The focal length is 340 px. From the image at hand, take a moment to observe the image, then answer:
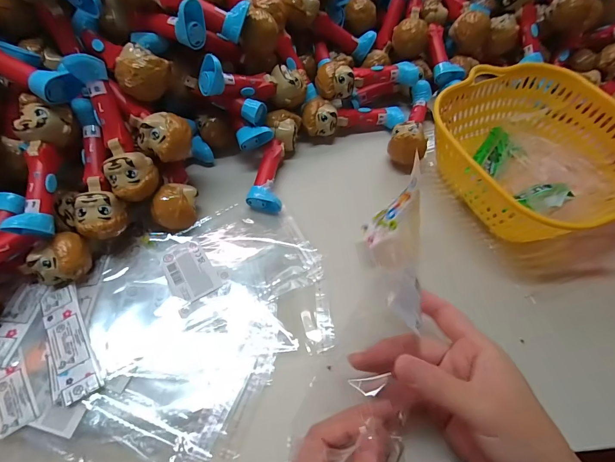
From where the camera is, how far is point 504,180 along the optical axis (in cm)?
37.7

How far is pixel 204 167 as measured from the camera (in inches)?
15.64

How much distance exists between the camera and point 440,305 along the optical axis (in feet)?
0.87

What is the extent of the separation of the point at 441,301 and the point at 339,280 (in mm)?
97

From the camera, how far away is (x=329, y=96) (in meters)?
0.40

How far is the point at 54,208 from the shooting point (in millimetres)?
310

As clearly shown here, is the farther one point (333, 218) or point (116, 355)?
point (333, 218)

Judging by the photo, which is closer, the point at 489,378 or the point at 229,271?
the point at 489,378

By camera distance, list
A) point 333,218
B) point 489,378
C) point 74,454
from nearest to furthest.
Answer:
point 489,378 < point 74,454 < point 333,218

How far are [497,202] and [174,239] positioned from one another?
308mm

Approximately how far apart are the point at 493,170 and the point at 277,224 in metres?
0.26

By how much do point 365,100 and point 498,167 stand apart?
0.602 feet

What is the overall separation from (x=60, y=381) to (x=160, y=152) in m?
0.20

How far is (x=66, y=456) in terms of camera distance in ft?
0.81

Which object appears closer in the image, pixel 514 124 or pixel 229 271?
pixel 229 271

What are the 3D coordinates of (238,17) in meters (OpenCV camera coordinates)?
(-0.065, -0.202, 0.322)

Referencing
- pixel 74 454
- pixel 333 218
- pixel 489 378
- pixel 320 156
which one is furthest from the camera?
pixel 320 156

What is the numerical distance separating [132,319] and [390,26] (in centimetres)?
45.4

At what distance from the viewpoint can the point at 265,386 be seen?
0.919 feet

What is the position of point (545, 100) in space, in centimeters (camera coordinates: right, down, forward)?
(28.6, -15.7, 41.0)

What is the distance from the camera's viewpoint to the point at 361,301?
12.34 inches

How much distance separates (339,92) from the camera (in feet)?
1.31

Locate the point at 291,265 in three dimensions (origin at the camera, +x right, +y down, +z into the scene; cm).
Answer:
(-1.6, 3.4, 33.8)
